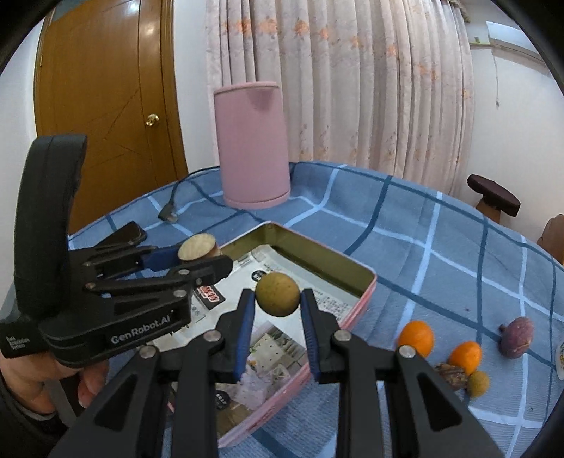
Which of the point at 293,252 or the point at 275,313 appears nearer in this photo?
the point at 275,313

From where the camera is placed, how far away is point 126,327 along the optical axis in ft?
0.24

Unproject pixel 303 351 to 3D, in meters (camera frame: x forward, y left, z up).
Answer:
(0.173, -0.025, -0.097)

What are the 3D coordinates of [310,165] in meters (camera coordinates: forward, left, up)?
(0.438, -0.074, 0.163)

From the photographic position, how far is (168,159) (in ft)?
3.05

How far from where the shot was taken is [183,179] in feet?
1.57

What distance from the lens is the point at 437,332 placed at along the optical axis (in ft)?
0.54

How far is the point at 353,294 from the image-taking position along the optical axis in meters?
0.22

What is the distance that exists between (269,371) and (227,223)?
0.25 meters

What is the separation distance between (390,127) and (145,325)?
57.20 inches

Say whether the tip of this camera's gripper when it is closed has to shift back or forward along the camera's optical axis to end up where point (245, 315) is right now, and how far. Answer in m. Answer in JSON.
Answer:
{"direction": "back", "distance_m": 0.035}

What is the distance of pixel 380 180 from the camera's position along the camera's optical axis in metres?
0.36

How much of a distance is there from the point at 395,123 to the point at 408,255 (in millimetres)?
1212

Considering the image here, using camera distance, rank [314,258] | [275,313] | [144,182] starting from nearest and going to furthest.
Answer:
[275,313] → [314,258] → [144,182]

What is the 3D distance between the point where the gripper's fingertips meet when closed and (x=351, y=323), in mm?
78

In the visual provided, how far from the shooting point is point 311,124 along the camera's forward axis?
0.95m

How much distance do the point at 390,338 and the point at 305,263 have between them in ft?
0.44

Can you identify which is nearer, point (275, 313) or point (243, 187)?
point (275, 313)

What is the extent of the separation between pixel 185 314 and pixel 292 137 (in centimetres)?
107.1

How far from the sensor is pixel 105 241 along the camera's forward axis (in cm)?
31.2

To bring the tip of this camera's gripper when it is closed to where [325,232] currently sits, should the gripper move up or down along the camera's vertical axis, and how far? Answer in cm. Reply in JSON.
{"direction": "up", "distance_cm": 5.0}

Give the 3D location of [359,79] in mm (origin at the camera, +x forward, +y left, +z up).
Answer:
(867, -459, 885)

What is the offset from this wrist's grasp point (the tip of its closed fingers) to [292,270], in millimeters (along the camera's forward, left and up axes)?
(129, -20, 2)

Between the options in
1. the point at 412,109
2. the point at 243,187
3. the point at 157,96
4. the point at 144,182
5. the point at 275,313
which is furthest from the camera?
the point at 412,109

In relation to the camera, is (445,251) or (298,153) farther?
(298,153)

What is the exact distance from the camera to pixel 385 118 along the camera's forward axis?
1.04 m

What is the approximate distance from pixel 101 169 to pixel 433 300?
4.068ft
